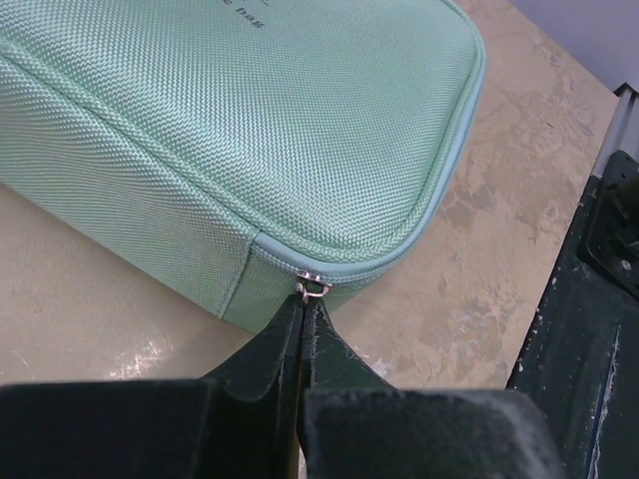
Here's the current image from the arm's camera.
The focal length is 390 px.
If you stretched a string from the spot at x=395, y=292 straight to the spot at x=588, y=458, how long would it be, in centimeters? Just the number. 15.3
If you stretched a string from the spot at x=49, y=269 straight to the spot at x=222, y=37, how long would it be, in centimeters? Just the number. 13.1
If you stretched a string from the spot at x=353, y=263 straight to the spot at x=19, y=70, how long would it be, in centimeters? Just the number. 12.8
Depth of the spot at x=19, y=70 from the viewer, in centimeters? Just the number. 12.7
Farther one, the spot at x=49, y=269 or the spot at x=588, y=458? spot at x=588, y=458
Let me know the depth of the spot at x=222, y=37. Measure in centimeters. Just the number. 15.8
